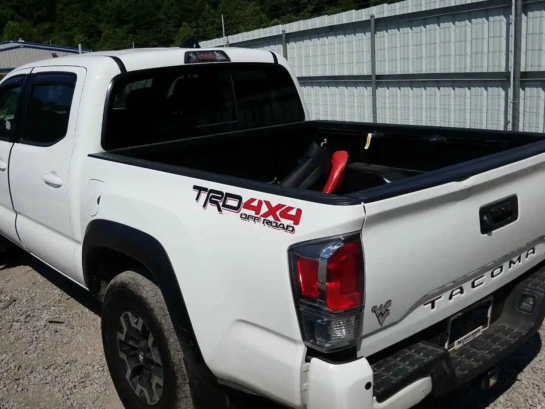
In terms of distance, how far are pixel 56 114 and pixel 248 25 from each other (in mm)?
51901

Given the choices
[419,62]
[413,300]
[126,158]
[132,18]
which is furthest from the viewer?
[132,18]

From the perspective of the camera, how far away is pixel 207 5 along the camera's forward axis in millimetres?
68259

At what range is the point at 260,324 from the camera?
2.31 m

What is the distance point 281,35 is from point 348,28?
2.12 m

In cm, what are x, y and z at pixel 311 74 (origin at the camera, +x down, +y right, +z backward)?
(-271, 81, -1228)

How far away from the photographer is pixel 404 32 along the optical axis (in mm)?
9939

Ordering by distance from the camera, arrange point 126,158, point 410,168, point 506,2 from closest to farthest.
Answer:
1. point 126,158
2. point 410,168
3. point 506,2

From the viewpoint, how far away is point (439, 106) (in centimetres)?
975

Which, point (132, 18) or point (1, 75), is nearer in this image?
point (1, 75)

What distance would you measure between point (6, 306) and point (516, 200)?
4.23m

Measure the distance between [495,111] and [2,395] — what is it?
7.68m

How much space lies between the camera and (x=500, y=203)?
2689mm

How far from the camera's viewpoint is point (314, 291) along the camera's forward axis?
2124 mm

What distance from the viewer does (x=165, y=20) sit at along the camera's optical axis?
217 feet

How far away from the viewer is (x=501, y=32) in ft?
28.0

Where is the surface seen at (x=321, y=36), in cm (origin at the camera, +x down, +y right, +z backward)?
(-331, 96, -1168)

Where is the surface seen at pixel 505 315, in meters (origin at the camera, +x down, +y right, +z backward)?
(0.57, 1.19, -3.05)

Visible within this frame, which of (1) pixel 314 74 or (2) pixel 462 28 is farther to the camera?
(1) pixel 314 74

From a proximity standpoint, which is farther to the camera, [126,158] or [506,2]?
[506,2]

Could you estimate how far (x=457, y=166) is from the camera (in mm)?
2627

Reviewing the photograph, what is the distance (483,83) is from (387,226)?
24.7ft

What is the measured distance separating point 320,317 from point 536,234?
4.86 feet
